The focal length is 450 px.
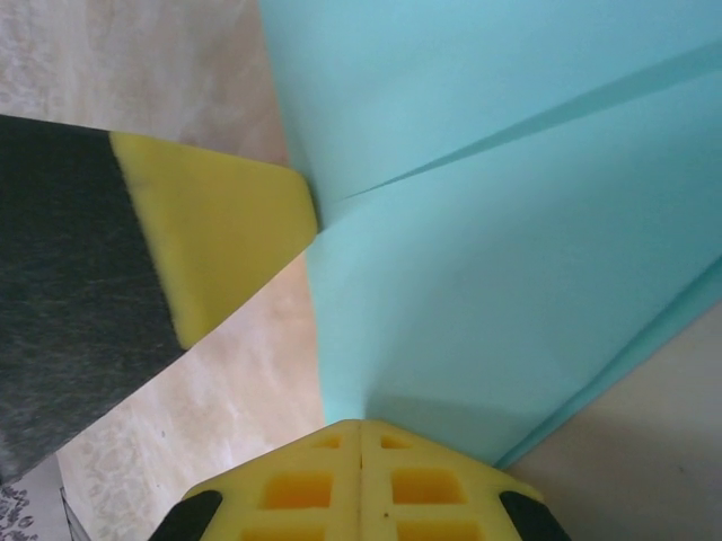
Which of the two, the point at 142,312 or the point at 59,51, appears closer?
the point at 142,312

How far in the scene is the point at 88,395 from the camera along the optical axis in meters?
0.06

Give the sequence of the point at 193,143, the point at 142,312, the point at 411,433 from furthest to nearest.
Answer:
the point at 193,143, the point at 411,433, the point at 142,312

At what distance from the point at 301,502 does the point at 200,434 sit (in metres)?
0.12

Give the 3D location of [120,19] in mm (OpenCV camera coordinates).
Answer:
(-88, -93, 160)

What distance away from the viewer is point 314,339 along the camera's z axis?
10.9cm

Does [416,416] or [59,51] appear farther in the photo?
[59,51]

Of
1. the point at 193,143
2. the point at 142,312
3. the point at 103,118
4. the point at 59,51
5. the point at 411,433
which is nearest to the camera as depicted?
the point at 142,312

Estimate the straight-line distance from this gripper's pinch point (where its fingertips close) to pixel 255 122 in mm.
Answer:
81

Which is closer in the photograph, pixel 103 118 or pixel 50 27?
pixel 103 118

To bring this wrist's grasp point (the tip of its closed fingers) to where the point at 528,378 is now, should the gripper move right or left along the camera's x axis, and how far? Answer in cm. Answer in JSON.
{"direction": "right", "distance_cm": 2.6}

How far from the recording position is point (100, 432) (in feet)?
1.00

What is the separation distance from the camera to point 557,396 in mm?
68

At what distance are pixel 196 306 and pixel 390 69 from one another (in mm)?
53

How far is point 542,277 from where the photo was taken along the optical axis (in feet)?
0.22

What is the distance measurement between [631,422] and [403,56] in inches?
2.67

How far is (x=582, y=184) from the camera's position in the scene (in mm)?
60

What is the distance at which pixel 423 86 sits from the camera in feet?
0.25

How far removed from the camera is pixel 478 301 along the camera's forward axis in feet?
0.24

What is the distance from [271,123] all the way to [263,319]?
5.2 centimetres

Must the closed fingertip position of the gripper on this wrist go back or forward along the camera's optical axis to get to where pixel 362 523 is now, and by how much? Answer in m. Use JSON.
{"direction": "back", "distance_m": 0.037}

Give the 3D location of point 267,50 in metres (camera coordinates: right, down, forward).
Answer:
(-0.022, -0.053, 0.103)

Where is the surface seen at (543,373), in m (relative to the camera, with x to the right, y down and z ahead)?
(0.028, 0.015, 0.069)

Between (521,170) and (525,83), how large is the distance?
1.2 cm

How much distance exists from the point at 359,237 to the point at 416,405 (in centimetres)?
3.6

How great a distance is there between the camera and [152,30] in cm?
14.3

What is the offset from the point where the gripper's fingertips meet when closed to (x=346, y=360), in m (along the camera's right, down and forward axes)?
(-0.004, -0.016, 0.008)
